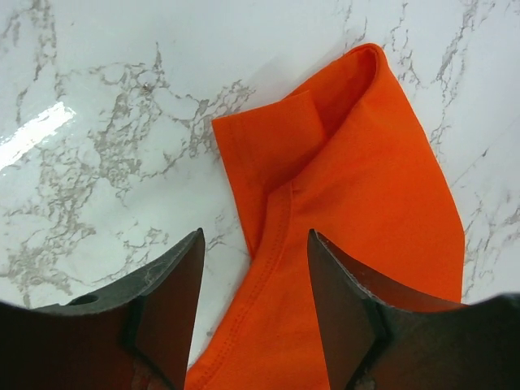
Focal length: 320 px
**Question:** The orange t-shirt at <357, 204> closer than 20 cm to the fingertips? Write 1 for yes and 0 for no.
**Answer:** 1

